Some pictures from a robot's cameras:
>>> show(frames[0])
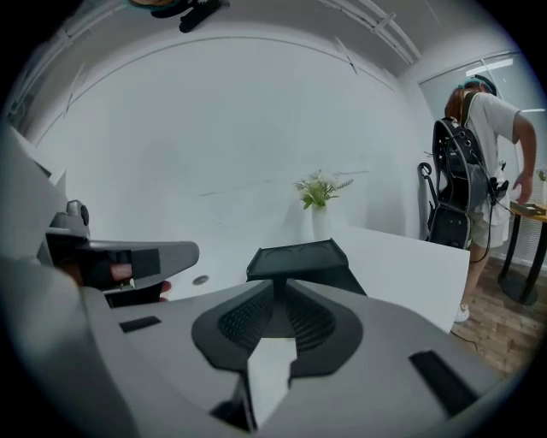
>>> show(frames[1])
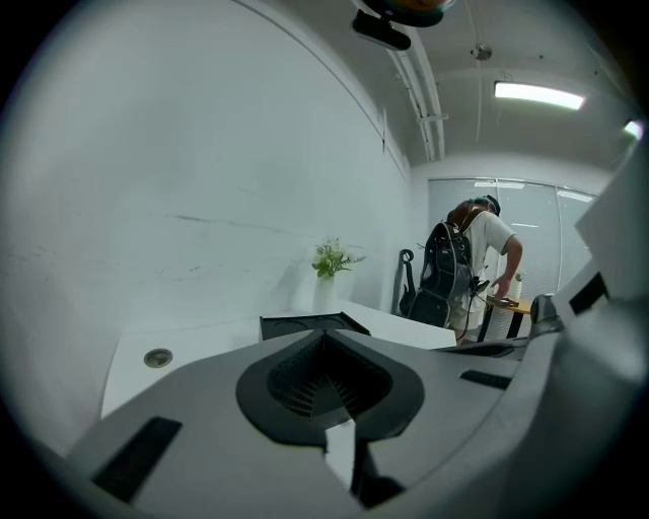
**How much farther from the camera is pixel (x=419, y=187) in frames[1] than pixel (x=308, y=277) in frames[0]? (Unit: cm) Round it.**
185 cm

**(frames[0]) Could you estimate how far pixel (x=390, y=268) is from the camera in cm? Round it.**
~28 cm

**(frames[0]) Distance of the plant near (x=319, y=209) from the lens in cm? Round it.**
~45 cm

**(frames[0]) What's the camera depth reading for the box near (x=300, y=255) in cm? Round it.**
~34 cm

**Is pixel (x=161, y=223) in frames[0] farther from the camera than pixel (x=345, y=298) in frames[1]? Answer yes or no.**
no

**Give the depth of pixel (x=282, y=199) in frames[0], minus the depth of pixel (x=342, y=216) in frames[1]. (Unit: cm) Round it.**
-22 cm

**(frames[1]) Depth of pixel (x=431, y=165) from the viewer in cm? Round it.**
~199 cm

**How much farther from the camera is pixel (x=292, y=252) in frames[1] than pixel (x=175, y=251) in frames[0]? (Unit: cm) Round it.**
46 cm

